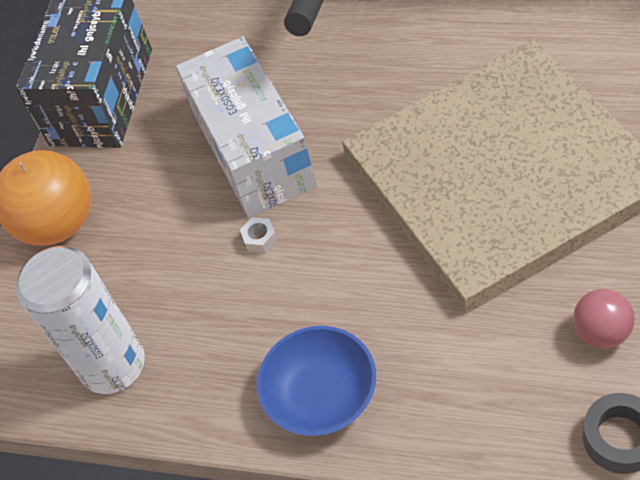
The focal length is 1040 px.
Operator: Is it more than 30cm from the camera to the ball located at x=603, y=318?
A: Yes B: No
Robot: A: Yes
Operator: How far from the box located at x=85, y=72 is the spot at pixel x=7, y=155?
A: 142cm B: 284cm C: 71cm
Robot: A: 142cm
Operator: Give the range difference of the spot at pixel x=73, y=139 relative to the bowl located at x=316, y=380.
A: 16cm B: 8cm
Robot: A: 16cm
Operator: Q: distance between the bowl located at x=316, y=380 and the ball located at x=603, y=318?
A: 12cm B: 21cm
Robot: B: 21cm
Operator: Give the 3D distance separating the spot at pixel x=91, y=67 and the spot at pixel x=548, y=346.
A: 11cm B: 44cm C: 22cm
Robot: B: 44cm
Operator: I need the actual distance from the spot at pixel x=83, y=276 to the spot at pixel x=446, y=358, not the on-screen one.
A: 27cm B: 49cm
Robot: A: 27cm
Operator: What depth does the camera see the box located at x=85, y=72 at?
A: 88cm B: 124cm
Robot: A: 88cm
